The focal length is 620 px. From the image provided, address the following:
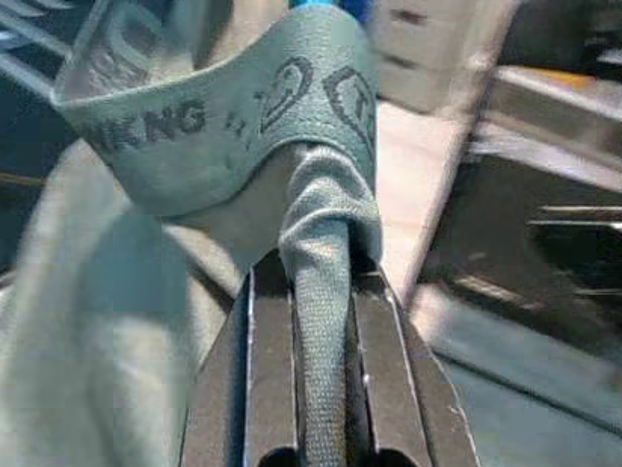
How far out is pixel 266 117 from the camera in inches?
4.56

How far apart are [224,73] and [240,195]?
0.033m

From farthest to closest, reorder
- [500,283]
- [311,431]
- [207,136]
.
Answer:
[500,283] → [207,136] → [311,431]

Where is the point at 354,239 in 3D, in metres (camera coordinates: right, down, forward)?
(0.007, 0.001, 0.098)

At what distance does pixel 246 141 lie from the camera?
0.416ft

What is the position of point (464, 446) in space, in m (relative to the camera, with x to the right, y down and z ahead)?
(0.017, 0.024, 0.074)

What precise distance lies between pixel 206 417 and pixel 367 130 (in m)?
0.064

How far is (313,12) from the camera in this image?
0.111 m

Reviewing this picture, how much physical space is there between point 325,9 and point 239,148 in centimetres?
3.5

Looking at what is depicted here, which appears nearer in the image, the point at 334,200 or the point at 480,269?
the point at 334,200

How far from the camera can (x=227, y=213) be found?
0.158 m

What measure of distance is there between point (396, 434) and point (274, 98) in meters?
0.066

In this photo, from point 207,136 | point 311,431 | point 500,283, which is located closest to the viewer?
point 311,431

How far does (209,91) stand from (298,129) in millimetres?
30

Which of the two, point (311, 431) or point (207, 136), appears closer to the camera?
point (311, 431)

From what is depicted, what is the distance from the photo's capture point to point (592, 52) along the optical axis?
916 millimetres

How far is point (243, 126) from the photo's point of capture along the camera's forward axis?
4.96 inches

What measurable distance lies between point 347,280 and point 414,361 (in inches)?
0.56

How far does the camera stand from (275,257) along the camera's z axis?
0.090 m

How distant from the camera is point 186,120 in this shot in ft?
0.458

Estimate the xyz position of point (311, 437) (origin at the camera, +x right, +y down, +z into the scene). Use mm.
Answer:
(0, 23, 73)

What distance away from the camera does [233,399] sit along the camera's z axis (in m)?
0.072
